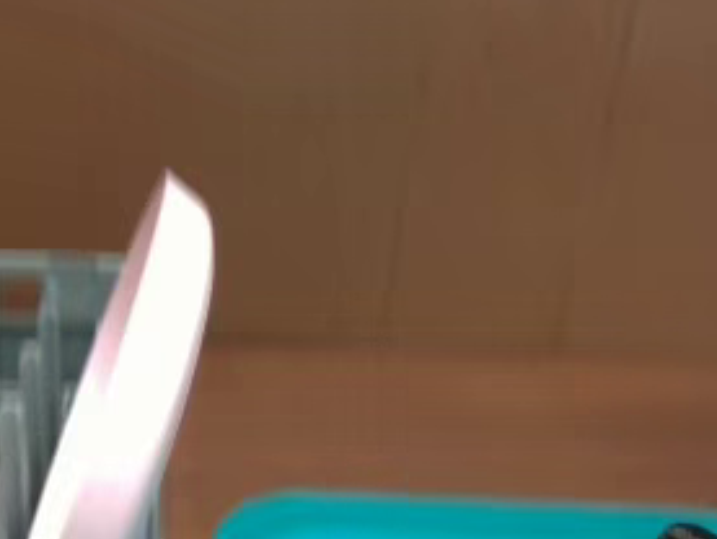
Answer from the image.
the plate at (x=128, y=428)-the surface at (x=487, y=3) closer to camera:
The plate at (x=128, y=428).
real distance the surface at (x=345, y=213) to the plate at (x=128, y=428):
41.7 cm.
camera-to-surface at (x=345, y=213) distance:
61.8 cm.
